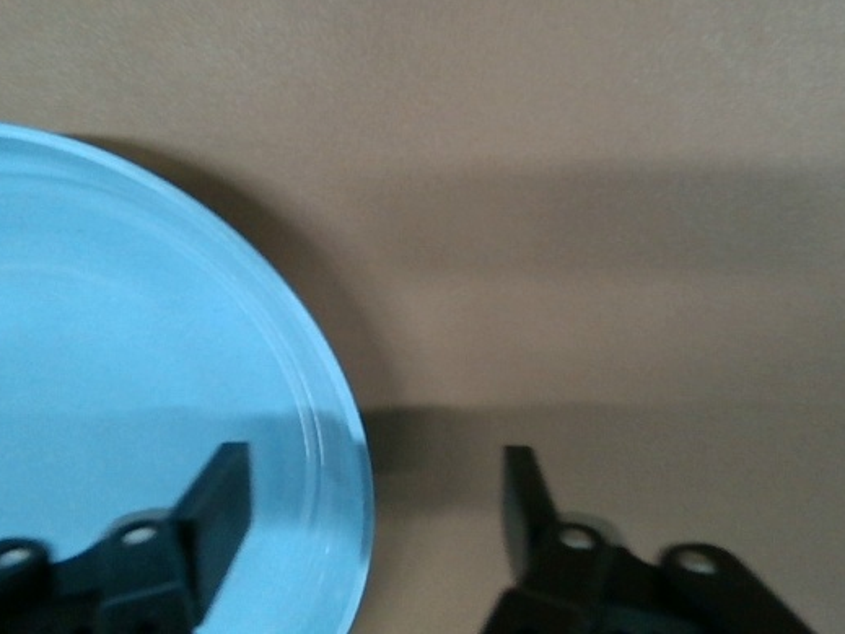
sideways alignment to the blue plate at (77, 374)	8.6 cm left
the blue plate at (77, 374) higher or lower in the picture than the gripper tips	higher
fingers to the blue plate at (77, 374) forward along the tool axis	1.5 cm
